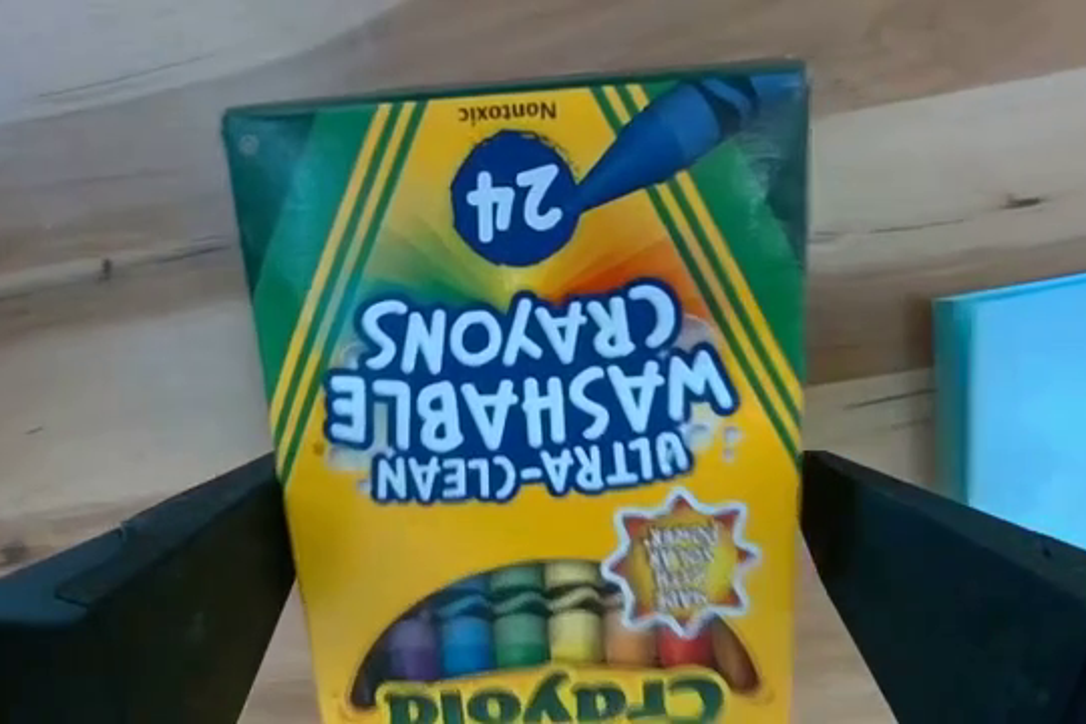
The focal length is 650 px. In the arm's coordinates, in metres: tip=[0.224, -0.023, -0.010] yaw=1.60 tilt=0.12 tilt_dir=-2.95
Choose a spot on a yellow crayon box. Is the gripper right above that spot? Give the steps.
Yellow crayon box: at (535, 383)
Where the gripper would land: (569, 482)
Gap right in the image ≈ -0.006 m
Gap up in the image ≈ 0.021 m
Image right, in the arm's axes = (cos(yaw), sin(yaw)) = (cos(1.60), sin(1.60)) = (-0.029, 1.000)
Image up, in the arm's axes = (-sin(yaw), cos(yaw)) = (-1.000, -0.029)
Move = gap right · image right + gap up · image up = -0.006 · (-0.029, 1.000) + 0.021 · (-1.000, -0.029) = (-0.021, -0.007) m
Goal = tip + move = (0.224, -0.023) + (-0.021, -0.007) = (0.203, -0.030) m
Length of the move = √((-0.021)² + (-0.007)²) = 0.022 m
Lined up (within 0.02 m)? 0.022 ≥ 0.02, so no
